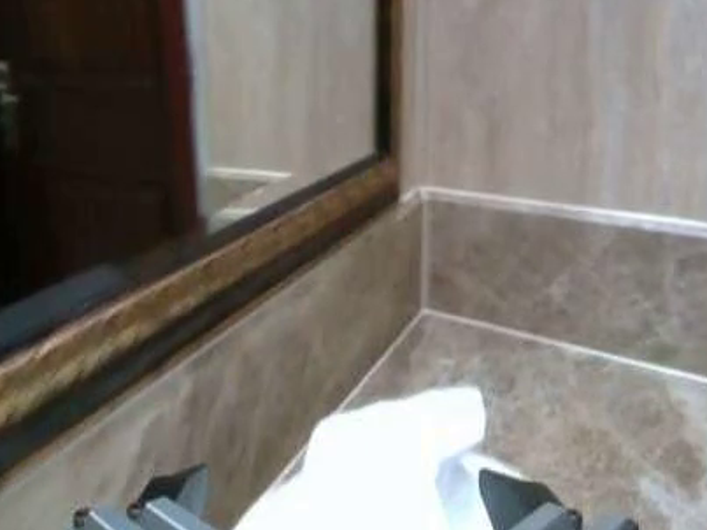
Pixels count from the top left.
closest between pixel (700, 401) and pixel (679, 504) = Pixel (679, 504)
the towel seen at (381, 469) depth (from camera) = 0.308 meters
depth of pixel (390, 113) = 0.583 meters
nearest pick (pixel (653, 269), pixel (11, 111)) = Pixel (653, 269)
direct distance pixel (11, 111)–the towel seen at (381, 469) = 1.141 meters
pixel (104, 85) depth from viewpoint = 1.009 meters
